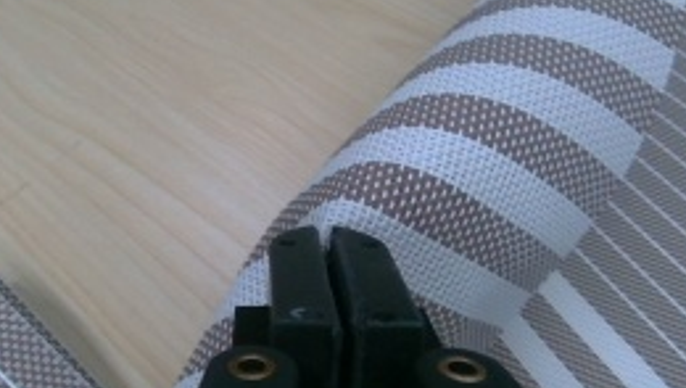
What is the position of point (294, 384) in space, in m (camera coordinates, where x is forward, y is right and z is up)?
(0.066, -0.006, -0.022)

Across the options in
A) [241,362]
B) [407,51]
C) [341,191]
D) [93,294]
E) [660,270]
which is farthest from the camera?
[407,51]

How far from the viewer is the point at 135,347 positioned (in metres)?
0.172

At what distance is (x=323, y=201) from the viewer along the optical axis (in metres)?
0.129

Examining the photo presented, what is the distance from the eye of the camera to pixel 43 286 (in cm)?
17.9

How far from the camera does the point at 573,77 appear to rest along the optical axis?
0.470 feet

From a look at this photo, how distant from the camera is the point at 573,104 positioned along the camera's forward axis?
14.1 cm

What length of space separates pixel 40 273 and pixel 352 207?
4.78 inches

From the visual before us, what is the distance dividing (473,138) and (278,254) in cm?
6.0

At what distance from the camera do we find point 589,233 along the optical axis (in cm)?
21.6

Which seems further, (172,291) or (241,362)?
(172,291)

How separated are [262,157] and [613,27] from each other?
0.396ft

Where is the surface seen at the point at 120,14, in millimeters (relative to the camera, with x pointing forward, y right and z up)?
(255, -101, 82)

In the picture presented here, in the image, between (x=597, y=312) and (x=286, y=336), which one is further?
(x=597, y=312)

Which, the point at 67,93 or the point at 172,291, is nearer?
the point at 172,291

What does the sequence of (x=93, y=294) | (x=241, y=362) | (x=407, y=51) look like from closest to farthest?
(x=241, y=362), (x=93, y=294), (x=407, y=51)

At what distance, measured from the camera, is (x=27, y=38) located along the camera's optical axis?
0.790 ft

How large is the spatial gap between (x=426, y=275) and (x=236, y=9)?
0.600 ft

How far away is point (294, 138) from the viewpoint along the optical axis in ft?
0.744

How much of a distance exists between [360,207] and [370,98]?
12.7cm

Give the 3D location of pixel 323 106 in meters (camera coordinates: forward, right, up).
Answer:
(0.237, -0.009, 0.035)

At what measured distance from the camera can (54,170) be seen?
0.205m

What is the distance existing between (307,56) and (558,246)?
142mm
